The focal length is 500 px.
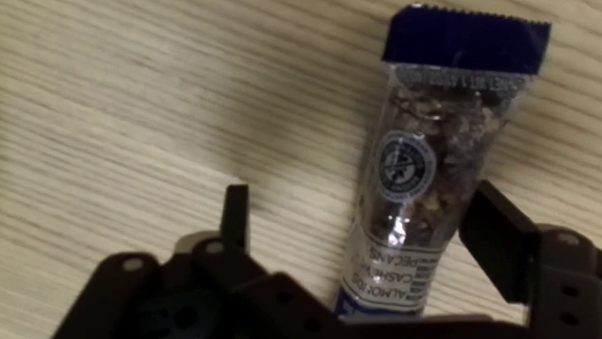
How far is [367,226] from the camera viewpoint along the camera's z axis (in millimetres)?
148

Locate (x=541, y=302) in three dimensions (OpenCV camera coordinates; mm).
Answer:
(44, 24, 95)

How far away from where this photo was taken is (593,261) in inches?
4.60

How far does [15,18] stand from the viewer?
6.04 inches

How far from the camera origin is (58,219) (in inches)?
7.19

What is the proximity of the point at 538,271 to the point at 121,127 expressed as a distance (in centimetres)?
13.0

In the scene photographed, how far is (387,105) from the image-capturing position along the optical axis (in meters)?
0.137

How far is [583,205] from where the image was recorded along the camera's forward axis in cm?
16.9

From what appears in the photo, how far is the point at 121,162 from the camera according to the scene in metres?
0.172

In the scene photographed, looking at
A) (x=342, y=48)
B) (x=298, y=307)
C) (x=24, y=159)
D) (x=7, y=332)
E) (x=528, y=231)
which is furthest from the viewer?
(x=7, y=332)

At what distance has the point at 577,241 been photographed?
125 millimetres

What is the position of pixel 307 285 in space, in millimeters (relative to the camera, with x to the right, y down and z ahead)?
(2, 43, 188)

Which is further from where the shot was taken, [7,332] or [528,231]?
[7,332]

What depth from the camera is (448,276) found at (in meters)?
0.183

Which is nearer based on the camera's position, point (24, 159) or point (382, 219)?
point (382, 219)

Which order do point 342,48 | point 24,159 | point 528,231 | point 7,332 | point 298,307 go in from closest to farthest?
point 298,307, point 528,231, point 342,48, point 24,159, point 7,332

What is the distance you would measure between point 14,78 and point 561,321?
0.168 metres

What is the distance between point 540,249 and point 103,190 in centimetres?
13.9

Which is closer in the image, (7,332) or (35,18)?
(35,18)

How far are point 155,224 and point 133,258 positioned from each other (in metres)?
0.071

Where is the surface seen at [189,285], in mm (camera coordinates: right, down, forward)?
(-26, 27, 114)

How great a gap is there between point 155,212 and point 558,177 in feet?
0.445

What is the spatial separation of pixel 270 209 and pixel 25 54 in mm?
97
